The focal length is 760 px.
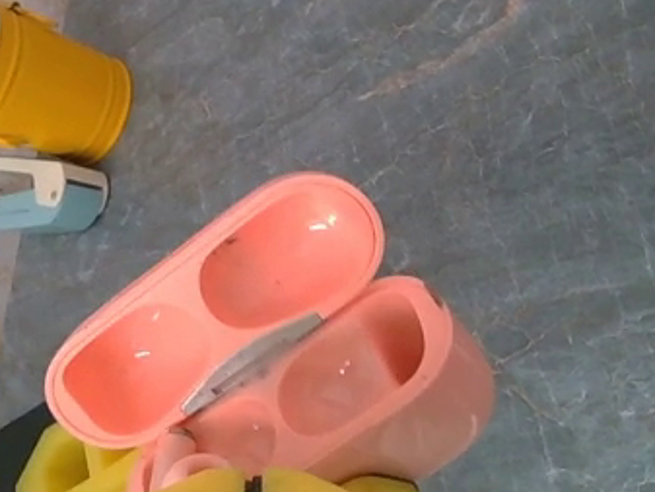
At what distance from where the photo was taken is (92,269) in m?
0.56

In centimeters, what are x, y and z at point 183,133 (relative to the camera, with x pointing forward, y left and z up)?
(52.7, 10.2, 8.0)

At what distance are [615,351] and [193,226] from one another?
27.9 centimetres

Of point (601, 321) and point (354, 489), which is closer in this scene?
point (354, 489)

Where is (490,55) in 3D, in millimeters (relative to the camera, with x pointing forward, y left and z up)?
(384, -81, 95)

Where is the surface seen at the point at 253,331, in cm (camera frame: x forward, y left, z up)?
(11.7, 1.2, -1.3)

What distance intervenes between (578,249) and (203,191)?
0.836 feet

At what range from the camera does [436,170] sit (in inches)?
15.34

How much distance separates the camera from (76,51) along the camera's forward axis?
0.55 meters

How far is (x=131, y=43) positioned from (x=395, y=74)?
27.4 cm

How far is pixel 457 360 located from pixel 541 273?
0.25 m

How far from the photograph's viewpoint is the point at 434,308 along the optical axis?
0.365ft

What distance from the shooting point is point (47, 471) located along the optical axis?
0.14 m

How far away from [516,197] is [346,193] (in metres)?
0.26

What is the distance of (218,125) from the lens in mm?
506

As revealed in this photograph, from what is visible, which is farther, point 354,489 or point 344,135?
point 344,135

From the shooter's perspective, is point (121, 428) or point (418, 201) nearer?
point (121, 428)

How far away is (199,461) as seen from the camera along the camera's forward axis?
114 millimetres

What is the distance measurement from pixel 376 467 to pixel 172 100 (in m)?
0.47

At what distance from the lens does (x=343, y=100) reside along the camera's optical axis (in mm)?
439

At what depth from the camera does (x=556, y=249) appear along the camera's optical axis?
1.124 ft

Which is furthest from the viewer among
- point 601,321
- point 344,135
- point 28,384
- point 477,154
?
point 28,384

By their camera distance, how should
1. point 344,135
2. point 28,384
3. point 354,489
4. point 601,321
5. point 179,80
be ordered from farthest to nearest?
1. point 28,384
2. point 179,80
3. point 344,135
4. point 601,321
5. point 354,489
